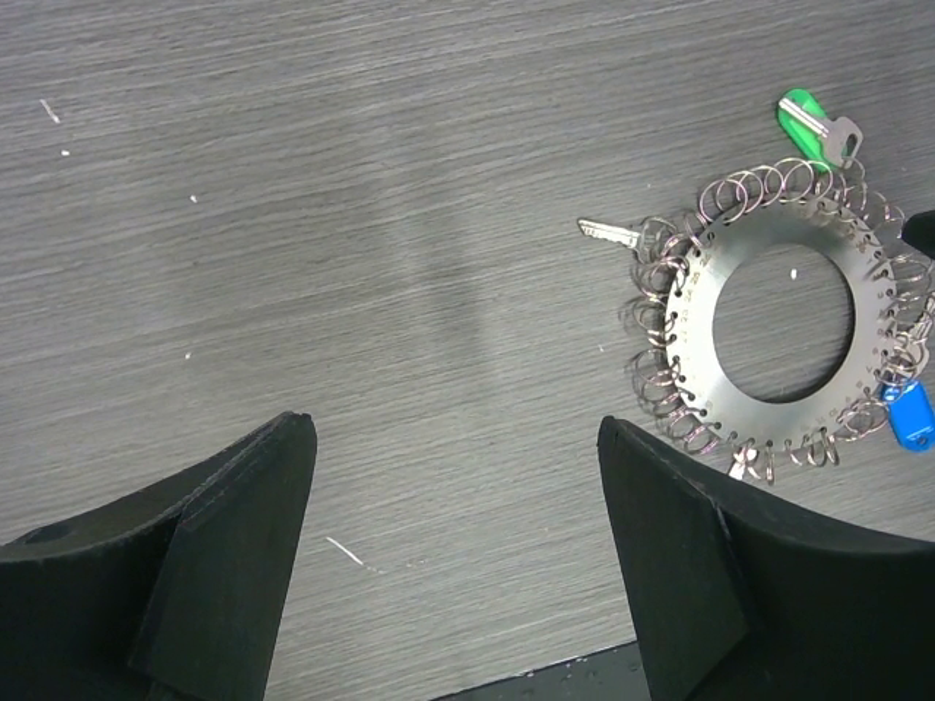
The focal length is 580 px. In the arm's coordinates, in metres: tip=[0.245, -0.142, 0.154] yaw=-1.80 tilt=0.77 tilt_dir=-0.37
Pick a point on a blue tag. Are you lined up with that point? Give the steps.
Blue tag: at (910, 409)
Where the gripper would land if it went straight down: (421, 357)
Offset right in the image ≈ 0.277 m
Offset up in the image ≈ -0.035 m
Image right, in the arm's axes = (cos(yaw), sin(yaw)) = (cos(-1.80), sin(-1.80)) = (-0.227, -0.974)
Image up, in the arm's axes = (-sin(yaw), cos(yaw)) = (0.974, -0.227)
Move = offset right × image right + offset up × image up = 0.277 × (-0.227, -0.974) + (-0.035) × (0.974, -0.227) = (-0.097, -0.262) m
New position = tip + move = (0.245, -0.142) + (-0.097, -0.262) = (0.148, -0.404) m
Distance to move = √((-0.097)² + (-0.262)²) = 0.279 m
Lined up (within 0.02 m)? 0.279 ≥ 0.02, so no
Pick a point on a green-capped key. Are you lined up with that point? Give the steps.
Green-capped key: at (829, 142)
Where the gripper would land if it went straight down: (421, 357)
Offset right in the image ≈ 0.211 m
Offset up in the image ≈ 0.110 m
Image right, in the arm's axes = (cos(yaw), sin(yaw)) = (cos(-1.80), sin(-1.80)) = (-0.227, -0.974)
Image up, in the arm's axes = (-sin(yaw), cos(yaw)) = (0.974, -0.227)
Move = offset right × image right + offset up × image up = 0.211 × (-0.227, -0.974) + 0.110 × (0.974, -0.227) = (0.059, -0.230) m
New position = tip + move = (0.245, -0.142) + (0.059, -0.230) = (0.304, -0.372) m
Distance to move = √(0.059² + (-0.230)²) = 0.237 m
Lined up (within 0.02 m)? 0.237 ≥ 0.02, so no
